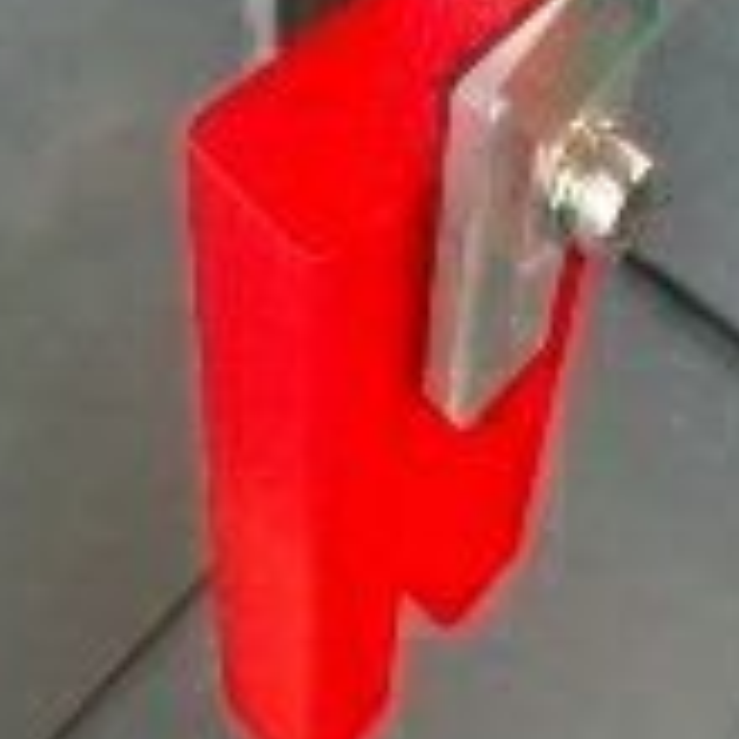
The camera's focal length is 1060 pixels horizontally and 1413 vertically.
the point at (131, 345) depth (from camera):
435 mm
the point at (702, 265) distance from lens:
542 mm
the point at (413, 702) camera distance:
426 mm
depth to the point at (675, 97):
554 mm
the point at (413, 702) to the point at (702, 265) straight line:
236 mm
proximity winner the point at (554, 594) vs the point at (675, 339):
the point at (554, 594)
